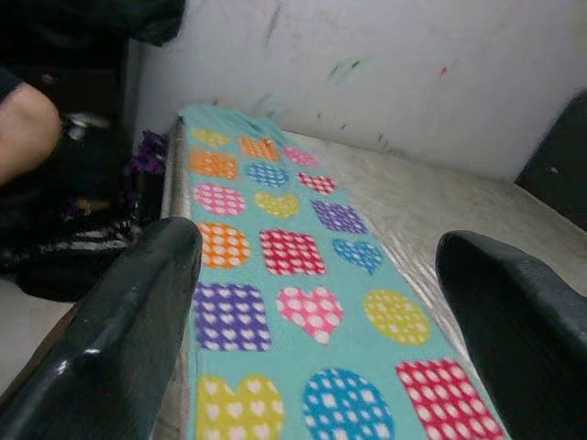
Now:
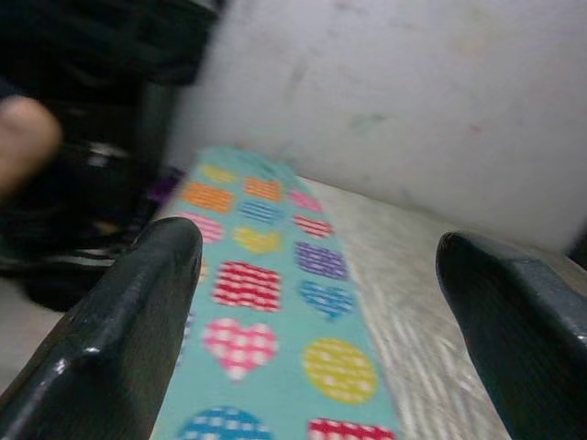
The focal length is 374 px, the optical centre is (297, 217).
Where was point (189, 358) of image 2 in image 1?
[277, 332]
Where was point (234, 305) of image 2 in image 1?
[289, 274]
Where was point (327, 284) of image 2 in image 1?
[354, 239]
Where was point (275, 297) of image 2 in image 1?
[319, 259]
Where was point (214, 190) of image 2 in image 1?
[216, 155]
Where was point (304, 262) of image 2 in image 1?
[327, 221]
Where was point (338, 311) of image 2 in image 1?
[373, 263]
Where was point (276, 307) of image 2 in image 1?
[324, 269]
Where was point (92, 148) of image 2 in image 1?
[73, 121]
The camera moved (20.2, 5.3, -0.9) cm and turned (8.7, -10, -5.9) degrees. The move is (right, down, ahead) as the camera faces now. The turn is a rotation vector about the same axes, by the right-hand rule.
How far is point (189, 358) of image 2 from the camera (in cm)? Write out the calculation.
Same point in image 1: (277, 332)
Lens distortion: small
With the camera's turn undone = (277, 332) rotated by (-8.7, 10, 5.9) degrees = (328, 399)
Disparity in x = 328 − 189 = 139 px
Pixels from centre = 328 − 297 = 31 px
Depth = (focal length × move right − pixels from centre × move ahead) ÷ disparity = (374 × 20.2 − 31 × (-0.9)) ÷ 139 = (7554.8 − (-27.9)) ÷ 139 = 7582.7 ÷ 139 = 54.6 cm
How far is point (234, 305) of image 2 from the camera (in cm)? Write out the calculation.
Same point in image 1: (289, 274)
Lens distortion: small
With the camera's turn undone = (289, 274) rotated by (-8.7, 10, 5.9) degrees = (346, 337)
Disparity in x = 346 − 234 = 112 px
Pixels from centre = 346 − 297 = 49 px
Depth = (focal length × move right − pixels from centre × move ahead) ÷ disparity = (374 × 20.2 − 49 × (-0.9)) ÷ 112 = (7554.8 − (-44.1)) ÷ 112 = 7598.9 ÷ 112 = 67.8 cm
